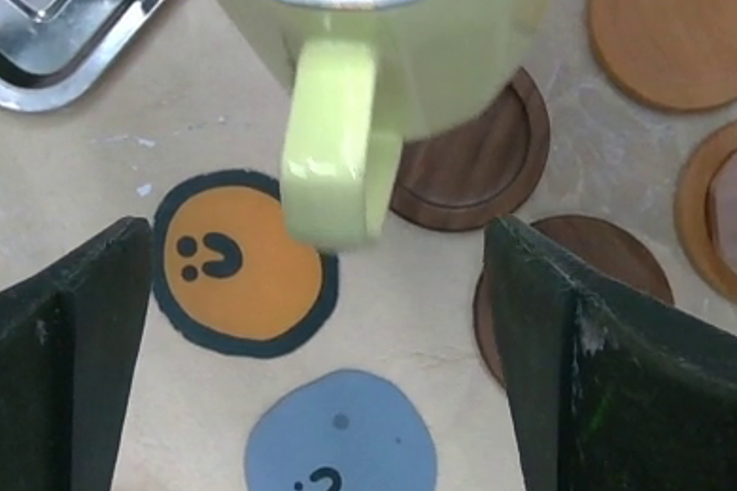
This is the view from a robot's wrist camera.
Horizontally, the brown coaster located at (681, 8) is offset from the gripper to the right.
Moving straight along its axis, the tool tip reaches the level of the brown coaster located at (681, 8) after 19 cm.
For the fingers to line up with the grey-blue coaster located at (341, 457), the hand should shift 1 cm right.
Along the camera's viewing axis, the grey-blue coaster located at (341, 457) is 33 cm out.
